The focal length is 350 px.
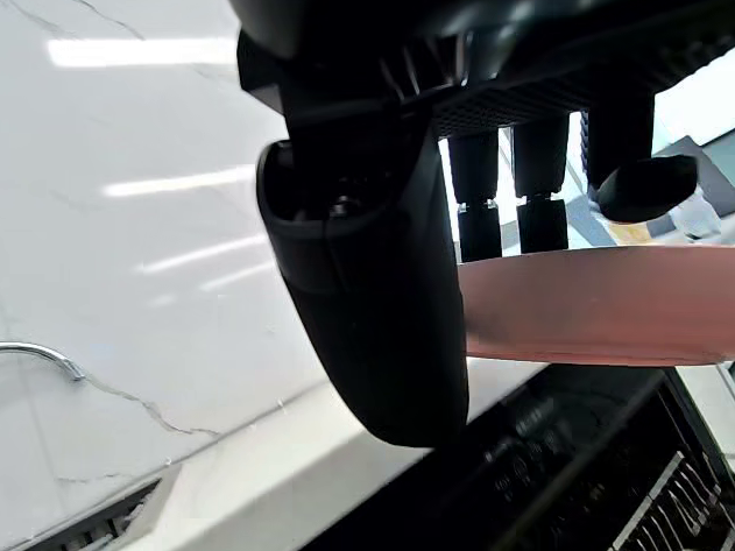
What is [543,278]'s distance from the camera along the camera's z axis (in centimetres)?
8.8

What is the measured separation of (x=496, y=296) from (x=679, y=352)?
0.137ft

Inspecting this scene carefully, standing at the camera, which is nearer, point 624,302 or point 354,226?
point 354,226

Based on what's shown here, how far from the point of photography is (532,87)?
0.063 m

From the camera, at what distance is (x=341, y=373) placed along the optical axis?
69 mm

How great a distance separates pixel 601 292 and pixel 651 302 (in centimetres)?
1.0

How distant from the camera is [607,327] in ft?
0.270

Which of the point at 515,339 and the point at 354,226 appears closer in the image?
the point at 354,226

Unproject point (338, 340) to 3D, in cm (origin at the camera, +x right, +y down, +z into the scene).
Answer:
(-0.5, 1.2, 6.4)

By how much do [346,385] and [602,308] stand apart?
6.4 cm

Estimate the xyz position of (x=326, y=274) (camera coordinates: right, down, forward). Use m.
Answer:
(-0.006, 0.000, 0.054)

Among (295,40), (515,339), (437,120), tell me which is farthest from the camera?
(515,339)

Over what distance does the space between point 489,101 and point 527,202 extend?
7.5 centimetres

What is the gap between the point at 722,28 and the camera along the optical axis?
0.152 feet

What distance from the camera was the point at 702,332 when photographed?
7.8 centimetres

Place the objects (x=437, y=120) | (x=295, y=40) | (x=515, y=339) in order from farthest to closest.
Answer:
(x=515, y=339) > (x=437, y=120) > (x=295, y=40)

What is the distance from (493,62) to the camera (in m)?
0.054

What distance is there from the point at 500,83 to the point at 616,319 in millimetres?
61

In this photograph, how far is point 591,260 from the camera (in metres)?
0.084

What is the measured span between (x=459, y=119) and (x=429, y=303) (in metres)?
0.040

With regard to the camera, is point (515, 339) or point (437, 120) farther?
point (515, 339)

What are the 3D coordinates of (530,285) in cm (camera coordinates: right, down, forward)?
(4.2, 0.3, 9.0)

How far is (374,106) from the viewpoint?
49mm
